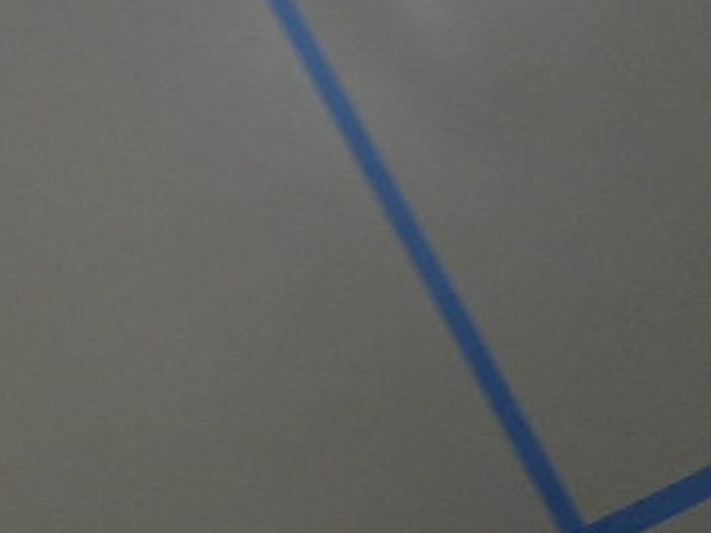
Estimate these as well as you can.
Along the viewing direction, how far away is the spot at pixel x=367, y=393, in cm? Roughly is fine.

Around 34cm

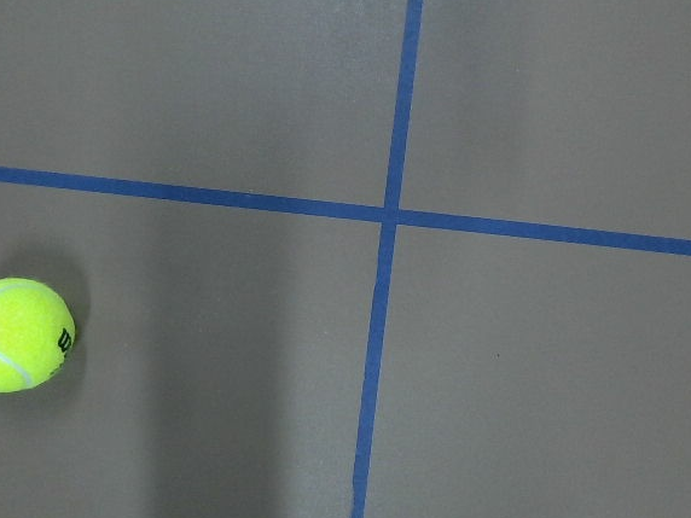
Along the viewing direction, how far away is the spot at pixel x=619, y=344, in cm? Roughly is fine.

Around 37cm

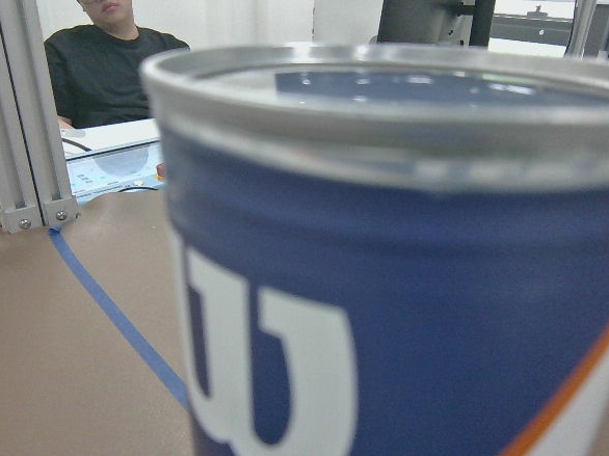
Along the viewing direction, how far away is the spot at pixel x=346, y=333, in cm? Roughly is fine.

Around 14cm

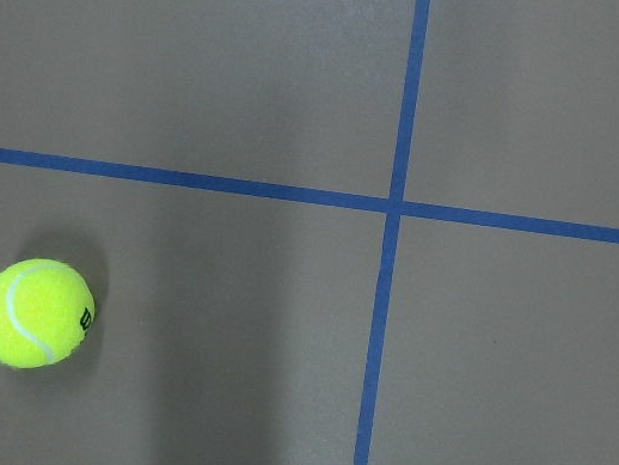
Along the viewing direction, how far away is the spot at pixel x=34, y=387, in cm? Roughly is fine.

Around 40cm

